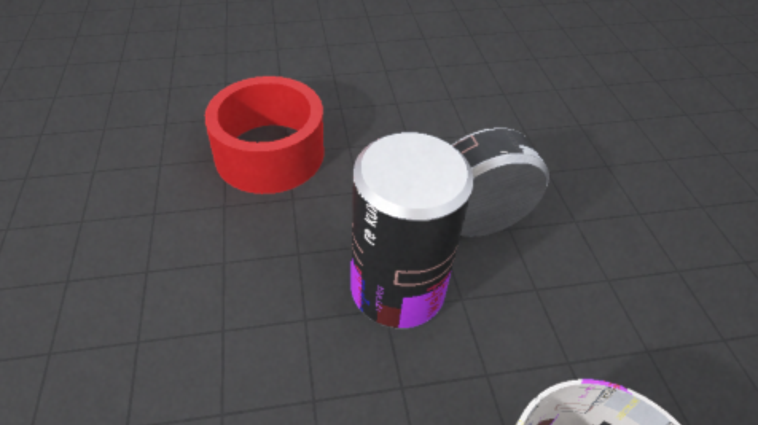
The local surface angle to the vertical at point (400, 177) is 90°.
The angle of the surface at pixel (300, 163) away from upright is 0°.
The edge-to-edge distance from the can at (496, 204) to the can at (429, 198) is 1.4 cm.
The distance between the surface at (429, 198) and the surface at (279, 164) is 17.4 cm.
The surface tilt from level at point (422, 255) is 90°.
